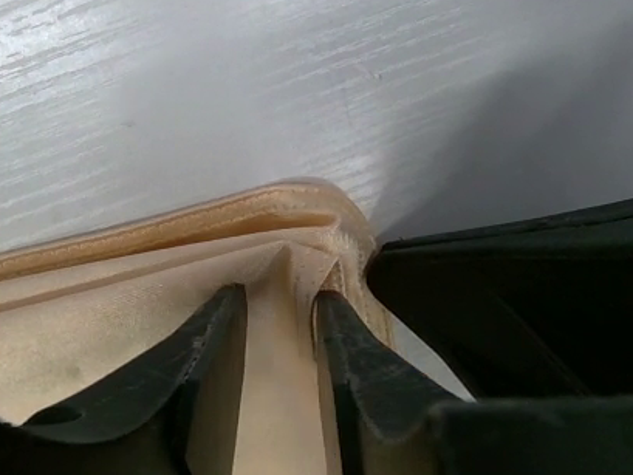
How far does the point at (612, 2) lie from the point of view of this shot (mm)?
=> Approximately 162 millimetres.
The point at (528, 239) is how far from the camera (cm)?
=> Approximately 13.5 centimetres.
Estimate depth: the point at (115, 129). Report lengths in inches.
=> Approximately 5.8 inches.
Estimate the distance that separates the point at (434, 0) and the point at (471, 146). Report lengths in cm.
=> Approximately 4.0 centimetres.
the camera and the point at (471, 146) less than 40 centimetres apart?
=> Yep.
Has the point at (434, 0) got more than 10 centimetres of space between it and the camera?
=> Yep.
